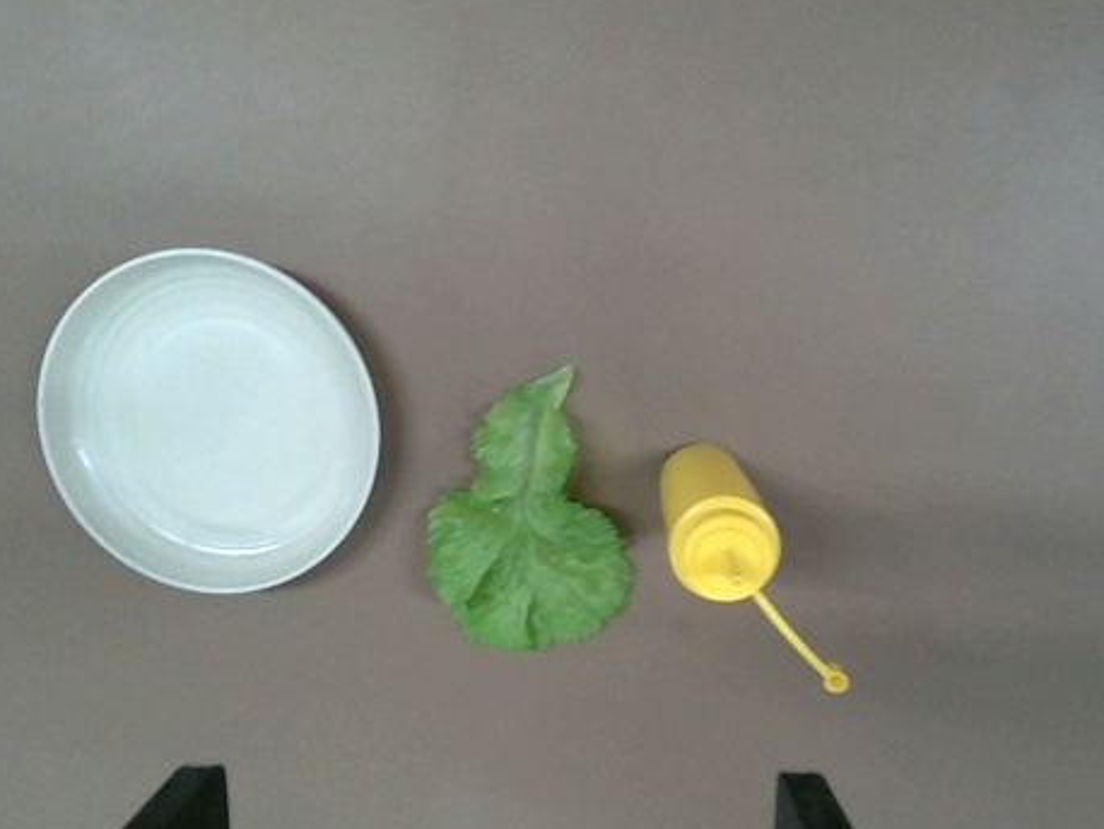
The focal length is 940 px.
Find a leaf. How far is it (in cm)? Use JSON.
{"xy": [531, 572], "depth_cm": 54.7}
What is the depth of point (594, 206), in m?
0.515
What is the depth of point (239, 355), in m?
0.539
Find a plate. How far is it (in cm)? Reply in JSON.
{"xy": [206, 391], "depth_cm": 54.4}
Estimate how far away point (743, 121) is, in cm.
50.1
